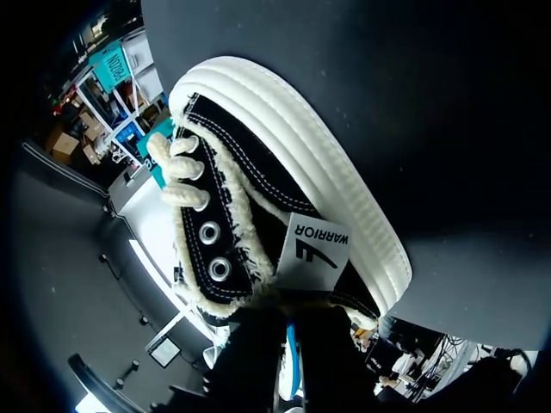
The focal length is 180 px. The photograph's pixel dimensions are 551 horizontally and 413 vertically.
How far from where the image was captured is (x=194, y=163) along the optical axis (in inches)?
3.51

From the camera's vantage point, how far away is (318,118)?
8.3 cm

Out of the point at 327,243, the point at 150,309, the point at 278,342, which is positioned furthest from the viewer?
the point at 150,309

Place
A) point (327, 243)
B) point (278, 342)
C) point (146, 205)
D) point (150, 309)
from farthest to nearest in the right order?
1. point (146, 205)
2. point (150, 309)
3. point (327, 243)
4. point (278, 342)

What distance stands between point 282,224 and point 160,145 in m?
0.107

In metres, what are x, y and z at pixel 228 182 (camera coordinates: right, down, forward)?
(-0.030, -0.018, 0.088)

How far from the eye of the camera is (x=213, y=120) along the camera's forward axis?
8.2cm

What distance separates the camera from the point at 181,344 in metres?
2.113

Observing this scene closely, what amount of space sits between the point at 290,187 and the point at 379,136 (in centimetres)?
4.8

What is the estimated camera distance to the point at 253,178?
8.7cm

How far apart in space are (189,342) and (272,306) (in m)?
3.355

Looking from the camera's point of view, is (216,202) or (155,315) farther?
(155,315)

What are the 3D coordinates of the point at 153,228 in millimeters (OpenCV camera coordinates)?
(-2225, 155, 2419)

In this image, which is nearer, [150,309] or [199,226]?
[199,226]

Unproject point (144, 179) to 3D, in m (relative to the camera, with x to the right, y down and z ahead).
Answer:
(-2.484, -0.691, 2.366)

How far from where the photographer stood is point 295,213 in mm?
82

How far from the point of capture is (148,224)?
2.398 meters

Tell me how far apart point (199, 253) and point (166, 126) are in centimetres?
51.9

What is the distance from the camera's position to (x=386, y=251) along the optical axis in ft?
0.298

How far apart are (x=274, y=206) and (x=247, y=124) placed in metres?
0.044

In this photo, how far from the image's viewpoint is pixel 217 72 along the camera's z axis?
0.252ft

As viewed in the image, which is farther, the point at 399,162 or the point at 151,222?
the point at 151,222

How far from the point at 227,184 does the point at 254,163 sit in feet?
0.057
